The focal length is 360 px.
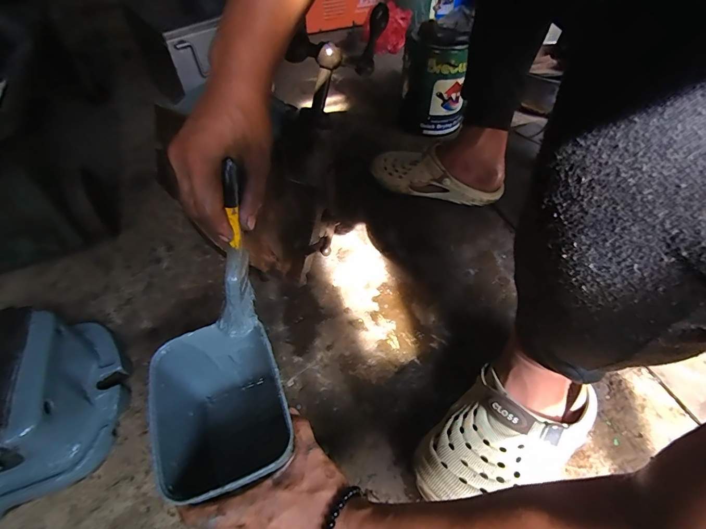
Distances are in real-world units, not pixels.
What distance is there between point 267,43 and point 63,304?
1.985ft

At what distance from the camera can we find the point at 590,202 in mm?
130

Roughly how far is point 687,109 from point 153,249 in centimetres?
76.1

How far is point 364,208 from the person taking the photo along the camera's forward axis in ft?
2.428

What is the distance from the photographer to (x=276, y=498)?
1.001 ft

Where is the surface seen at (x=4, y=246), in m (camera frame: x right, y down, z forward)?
(-0.566, -0.030, 0.588)

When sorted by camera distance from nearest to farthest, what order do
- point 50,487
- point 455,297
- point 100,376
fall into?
point 50,487 → point 100,376 → point 455,297

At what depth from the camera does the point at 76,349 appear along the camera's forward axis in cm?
48.3

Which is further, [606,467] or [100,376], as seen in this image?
[100,376]

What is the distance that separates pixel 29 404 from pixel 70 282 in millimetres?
325

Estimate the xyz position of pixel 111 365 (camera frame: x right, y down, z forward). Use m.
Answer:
(-0.340, 0.143, 0.508)

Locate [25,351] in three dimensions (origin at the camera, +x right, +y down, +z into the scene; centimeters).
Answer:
(-39.2, 10.4, 43.2)

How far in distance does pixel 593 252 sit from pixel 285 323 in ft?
1.606

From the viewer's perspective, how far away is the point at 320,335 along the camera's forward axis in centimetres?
56.2

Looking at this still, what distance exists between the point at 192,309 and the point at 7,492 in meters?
0.297

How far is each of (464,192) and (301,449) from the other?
0.553 metres

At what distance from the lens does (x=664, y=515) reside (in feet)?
0.584

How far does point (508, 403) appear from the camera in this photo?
0.402 m

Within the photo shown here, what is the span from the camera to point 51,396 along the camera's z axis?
420mm

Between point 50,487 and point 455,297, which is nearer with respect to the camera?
point 50,487

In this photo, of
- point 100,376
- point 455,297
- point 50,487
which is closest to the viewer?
point 50,487

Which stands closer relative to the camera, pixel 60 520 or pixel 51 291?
pixel 60 520

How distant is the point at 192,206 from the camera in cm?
29.5
